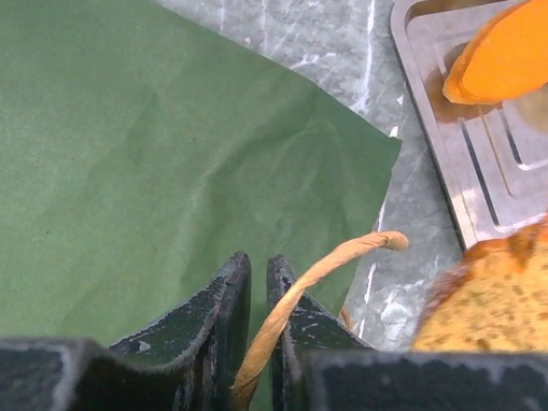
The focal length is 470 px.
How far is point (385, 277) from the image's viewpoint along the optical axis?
13.95 inches

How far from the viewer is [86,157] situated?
30.7 cm

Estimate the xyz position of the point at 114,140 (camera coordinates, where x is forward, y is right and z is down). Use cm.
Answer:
(31.4, -10.8, -4.4)

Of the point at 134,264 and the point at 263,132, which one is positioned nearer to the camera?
the point at 134,264

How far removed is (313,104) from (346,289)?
14.3 cm

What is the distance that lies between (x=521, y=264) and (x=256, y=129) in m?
0.212

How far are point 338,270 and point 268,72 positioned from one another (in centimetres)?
15.9

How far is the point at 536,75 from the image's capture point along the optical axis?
0.365 meters

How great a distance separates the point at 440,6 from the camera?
40.4 cm

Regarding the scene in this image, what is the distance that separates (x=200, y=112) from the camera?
33.6 cm

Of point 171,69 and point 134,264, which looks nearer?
point 134,264

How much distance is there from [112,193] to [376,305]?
20.6cm

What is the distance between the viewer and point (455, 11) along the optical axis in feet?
1.348

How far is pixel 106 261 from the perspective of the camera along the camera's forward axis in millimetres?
298

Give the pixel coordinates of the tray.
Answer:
(522, 176)

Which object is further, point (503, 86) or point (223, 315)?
point (503, 86)

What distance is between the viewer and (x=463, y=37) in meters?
0.408

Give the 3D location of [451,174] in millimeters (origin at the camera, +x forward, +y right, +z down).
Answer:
(376, 144, -25)
